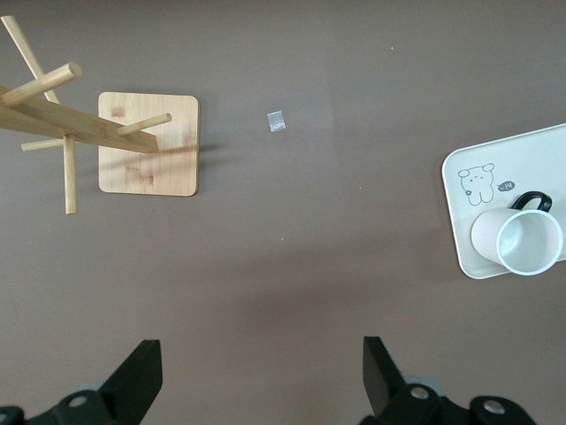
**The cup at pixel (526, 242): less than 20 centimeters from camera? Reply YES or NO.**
NO

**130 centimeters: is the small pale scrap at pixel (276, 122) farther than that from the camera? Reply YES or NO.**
NO

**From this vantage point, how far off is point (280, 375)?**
59.0 centimeters

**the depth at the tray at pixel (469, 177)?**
55.7 centimeters

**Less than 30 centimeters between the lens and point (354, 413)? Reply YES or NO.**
NO

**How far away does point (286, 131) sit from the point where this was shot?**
55.3 centimeters

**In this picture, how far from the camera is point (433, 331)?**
58.1 centimeters

